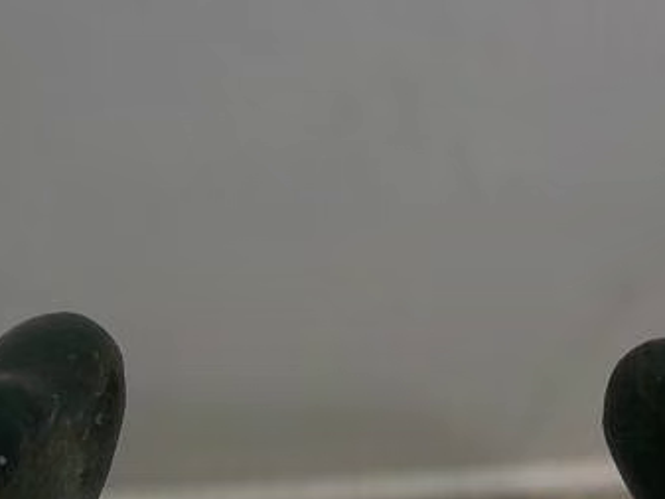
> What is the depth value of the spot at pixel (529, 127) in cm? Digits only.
33.1
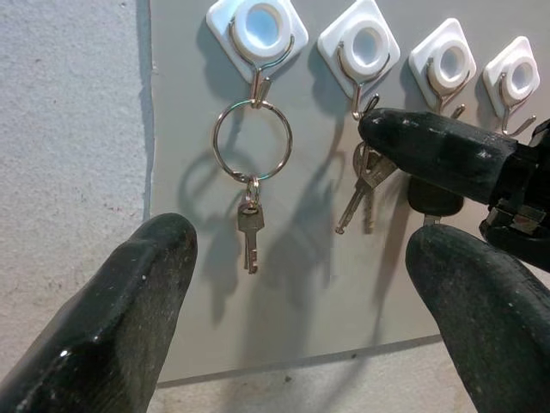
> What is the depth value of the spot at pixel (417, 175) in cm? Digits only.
16.2
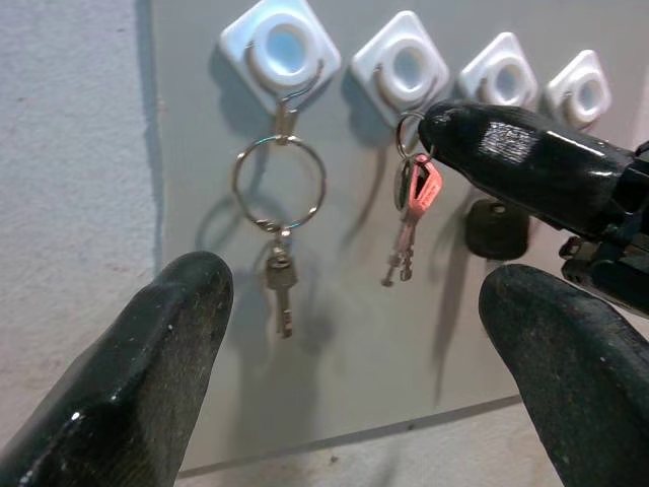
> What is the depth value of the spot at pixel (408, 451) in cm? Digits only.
25.8
